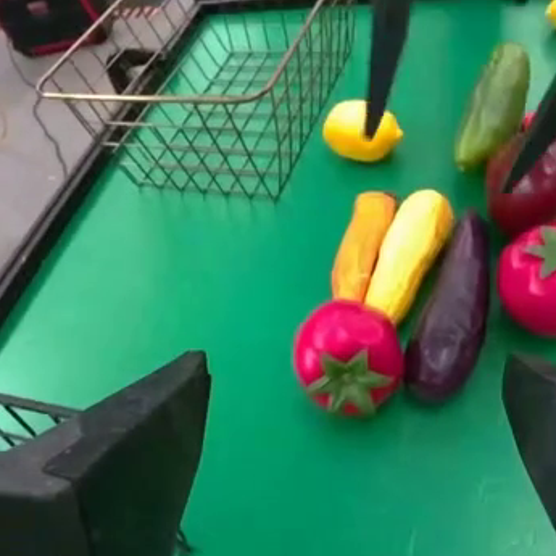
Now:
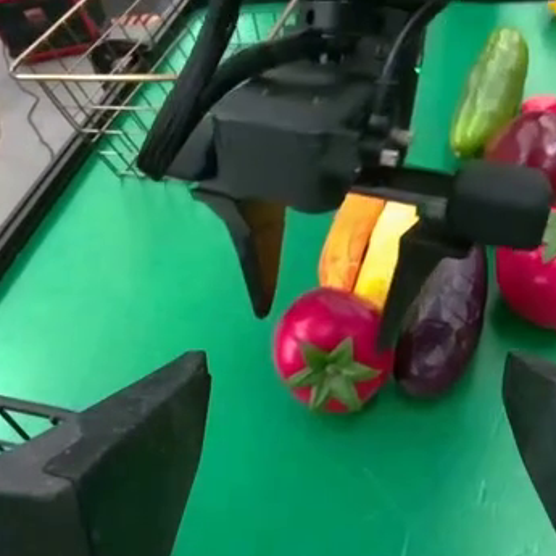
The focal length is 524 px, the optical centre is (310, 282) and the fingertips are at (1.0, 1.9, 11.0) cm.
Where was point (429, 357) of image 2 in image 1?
[437, 364]
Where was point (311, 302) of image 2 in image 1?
[328, 314]
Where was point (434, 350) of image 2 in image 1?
[440, 357]
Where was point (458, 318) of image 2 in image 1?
[462, 328]
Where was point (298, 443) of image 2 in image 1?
[314, 443]
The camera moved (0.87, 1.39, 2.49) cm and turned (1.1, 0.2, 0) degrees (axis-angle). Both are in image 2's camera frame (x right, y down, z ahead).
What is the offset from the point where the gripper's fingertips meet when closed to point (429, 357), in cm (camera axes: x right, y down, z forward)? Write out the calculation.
In image 1: (437, 364)
Lens distortion: small
Corrected for the turn = (437, 364) rotated by (-1.1, -0.2, 0) degrees = (435, 374)
Parallax in y = 374 − 357 = 17 px
Pixels from centre = 374 − 282 = 92 px
Depth = (focal length × move down − pixels from centre × move ahead) / parallax = (524 × 1.39 − 92 × 2.49) / 17 = (728.36 − 229.08) / 17 = 499.28 / 17 = 29.4 cm
Right of the camera = (x − centre x) × depth / focal length = (429 − 310) × 29.4 / 524 = 6.7 cm
Down from the camera = (y − centre y) × depth / focal length = (357 − 282) × 29.4 / 524 = 4.2 cm
From the fingertips = (right, down, depth) − fingertips = (6.7, 4.2, 29.4) − (1.0, 1.9, 11.0) = (5.7, 2.3, 18.4) cm
If I closed now, would that point be between the fingertips? no
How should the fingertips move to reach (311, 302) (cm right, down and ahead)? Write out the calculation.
In image 1: (328, 314)
Lens distortion: small
Corrected for the turn = (328, 314) rotated by (-1.1, -0.2, 0) degrees = (326, 324)
Parallax in y = 324 − 302 = 22 px
Pixels from centre = 324 − 282 = 42 px
Depth = (focal length × move down − pixels from centre × move ahead) / parallax = (524 × 1.39 − 42 × 2.49) / 22 = (728.36 − 104.58) / 22 = 623.78 / 22 = 28.4 cm
Right of the camera = (x − centre x) × depth / focal length = (311 − 310) × 28.4 / 524 = 0.1 cm
Down from the camera = (y − centre y) × depth / focal length = (302 − 282) × 28.4 / 524 = 1.1 cm
From the fingertips = (right, down, depth) − fingertips = (0.1, 1.1, 28.4) − (1.0, 1.9, 11.0) = (-0.9, -0.8, 17.4) cm
If I closed now, would that point be between the fingertips? no
